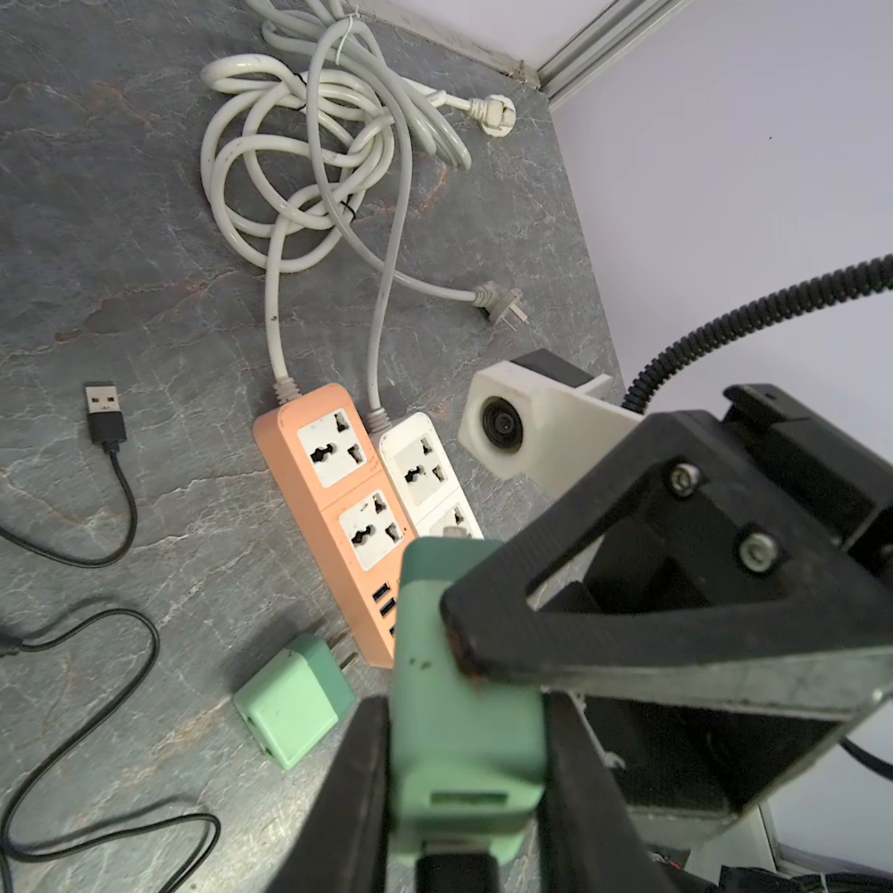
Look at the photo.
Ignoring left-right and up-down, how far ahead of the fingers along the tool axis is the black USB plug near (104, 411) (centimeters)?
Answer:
15.0 centimetres
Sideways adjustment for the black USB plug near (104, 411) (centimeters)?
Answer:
left by 16.0 centimetres
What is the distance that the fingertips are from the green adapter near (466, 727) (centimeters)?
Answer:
2.6 centimetres
